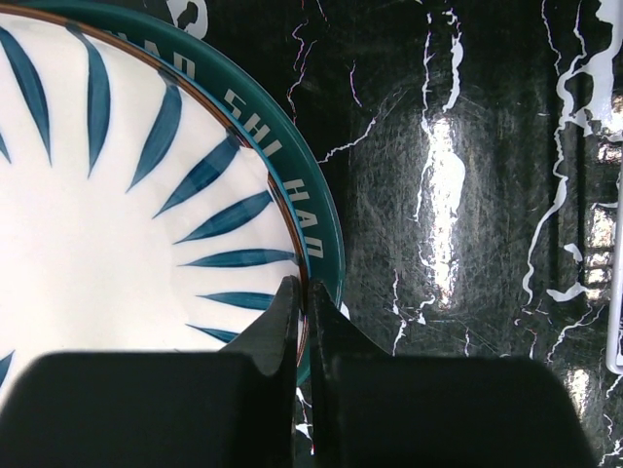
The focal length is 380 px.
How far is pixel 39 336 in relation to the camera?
0.577ft

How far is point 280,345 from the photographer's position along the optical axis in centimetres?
8.2

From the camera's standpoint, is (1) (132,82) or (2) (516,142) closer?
(1) (132,82)

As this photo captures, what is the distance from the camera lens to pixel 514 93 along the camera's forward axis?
0.14 metres

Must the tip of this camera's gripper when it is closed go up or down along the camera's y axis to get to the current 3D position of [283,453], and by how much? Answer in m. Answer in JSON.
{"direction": "down", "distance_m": 0.022}

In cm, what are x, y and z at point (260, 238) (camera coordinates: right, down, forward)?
(-2.0, 0.0, 14.7)

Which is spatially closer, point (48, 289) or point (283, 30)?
point (283, 30)

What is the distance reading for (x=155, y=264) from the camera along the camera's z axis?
0.519 feet

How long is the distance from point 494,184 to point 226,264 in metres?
0.12

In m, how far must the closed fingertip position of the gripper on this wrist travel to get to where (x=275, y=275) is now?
0.01

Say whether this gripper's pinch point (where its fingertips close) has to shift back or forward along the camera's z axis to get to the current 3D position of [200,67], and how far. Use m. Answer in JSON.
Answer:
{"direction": "back", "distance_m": 0.018}

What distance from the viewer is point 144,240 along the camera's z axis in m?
0.15

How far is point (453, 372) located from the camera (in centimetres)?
3.3

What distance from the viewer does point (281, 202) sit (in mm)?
138

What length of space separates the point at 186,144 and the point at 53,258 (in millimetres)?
83

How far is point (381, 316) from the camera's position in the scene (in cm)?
18.9

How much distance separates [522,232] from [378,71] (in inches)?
3.65

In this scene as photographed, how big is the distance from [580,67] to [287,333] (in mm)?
144

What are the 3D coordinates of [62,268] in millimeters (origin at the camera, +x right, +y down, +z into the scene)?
(-109, 13, 163)

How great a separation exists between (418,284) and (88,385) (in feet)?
0.54

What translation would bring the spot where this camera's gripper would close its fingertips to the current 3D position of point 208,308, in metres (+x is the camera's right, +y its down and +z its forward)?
(-0.043, 0.011, 0.015)

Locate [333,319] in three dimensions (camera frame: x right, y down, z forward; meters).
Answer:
(0.005, 0.021, 0.099)

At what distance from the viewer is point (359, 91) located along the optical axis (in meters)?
0.15

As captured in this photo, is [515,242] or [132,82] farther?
[515,242]

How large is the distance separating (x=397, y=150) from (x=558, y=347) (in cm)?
12.7
